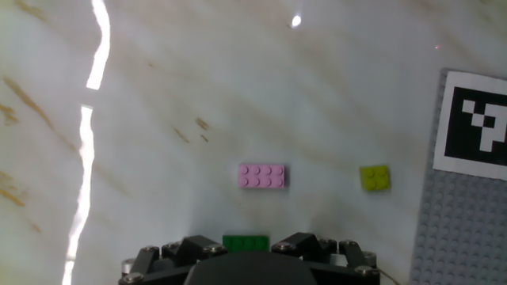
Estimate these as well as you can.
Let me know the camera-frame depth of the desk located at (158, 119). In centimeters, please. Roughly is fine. It's about 26 cm away.
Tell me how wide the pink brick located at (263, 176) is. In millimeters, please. Around 16 mm across.
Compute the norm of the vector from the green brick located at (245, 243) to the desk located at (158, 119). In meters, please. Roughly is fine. About 0.11 m.
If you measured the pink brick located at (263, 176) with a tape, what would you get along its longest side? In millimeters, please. Best guess, 33 mm.
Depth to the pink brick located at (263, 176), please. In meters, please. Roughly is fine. It's roughly 0.25 m from the lens.
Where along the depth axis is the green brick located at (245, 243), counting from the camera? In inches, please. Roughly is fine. Somewhere near 10 in.
